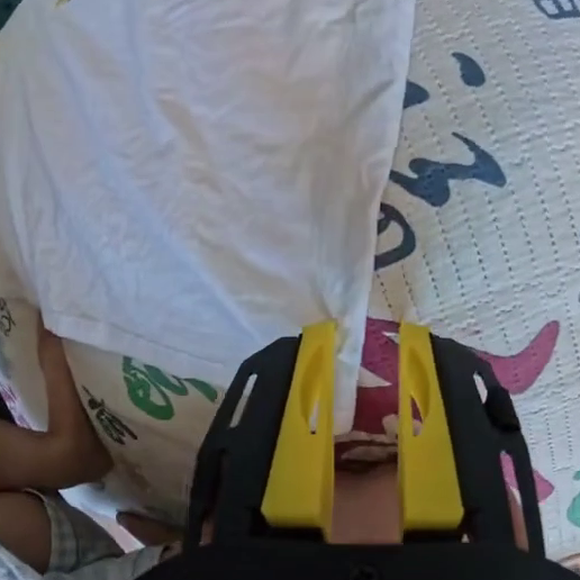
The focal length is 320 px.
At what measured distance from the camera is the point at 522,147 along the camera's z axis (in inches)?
4.08

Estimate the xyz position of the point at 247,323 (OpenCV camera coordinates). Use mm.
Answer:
(-23, 17, 173)

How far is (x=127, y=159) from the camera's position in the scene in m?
0.180

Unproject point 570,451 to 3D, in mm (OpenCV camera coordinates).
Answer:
(162, 93, 120)

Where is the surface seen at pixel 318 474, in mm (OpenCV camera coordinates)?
(5, 40, 62)

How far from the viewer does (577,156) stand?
9.4 centimetres

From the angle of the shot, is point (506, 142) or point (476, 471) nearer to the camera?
point (476, 471)

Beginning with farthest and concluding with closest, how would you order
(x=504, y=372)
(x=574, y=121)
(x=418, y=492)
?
(x=504, y=372) → (x=574, y=121) → (x=418, y=492)

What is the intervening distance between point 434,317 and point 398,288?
0.87 inches

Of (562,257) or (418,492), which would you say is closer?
(418,492)

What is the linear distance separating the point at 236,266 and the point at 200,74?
10.7cm

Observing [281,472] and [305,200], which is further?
[305,200]

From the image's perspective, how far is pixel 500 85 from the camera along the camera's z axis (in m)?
0.101

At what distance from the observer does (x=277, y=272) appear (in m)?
0.159

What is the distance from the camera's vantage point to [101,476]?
0.335 m

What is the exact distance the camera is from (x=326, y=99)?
13.1 centimetres

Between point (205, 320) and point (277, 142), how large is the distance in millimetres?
103

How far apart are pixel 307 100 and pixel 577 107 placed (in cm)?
12.2

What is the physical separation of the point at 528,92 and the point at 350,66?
7.9 cm

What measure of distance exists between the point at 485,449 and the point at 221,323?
0.488 feet

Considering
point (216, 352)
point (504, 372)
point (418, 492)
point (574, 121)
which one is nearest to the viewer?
point (418, 492)

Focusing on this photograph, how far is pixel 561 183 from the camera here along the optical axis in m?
0.100

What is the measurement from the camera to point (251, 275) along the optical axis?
16.4cm
